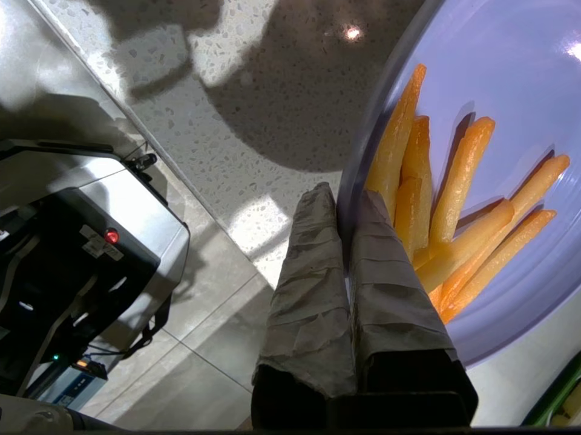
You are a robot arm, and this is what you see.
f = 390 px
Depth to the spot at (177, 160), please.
203 millimeters
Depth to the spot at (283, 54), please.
209 millimeters
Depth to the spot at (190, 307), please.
1244 millimeters
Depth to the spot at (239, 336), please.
1401 millimeters
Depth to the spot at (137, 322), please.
927 millimeters
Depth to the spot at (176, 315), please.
1230 millimeters
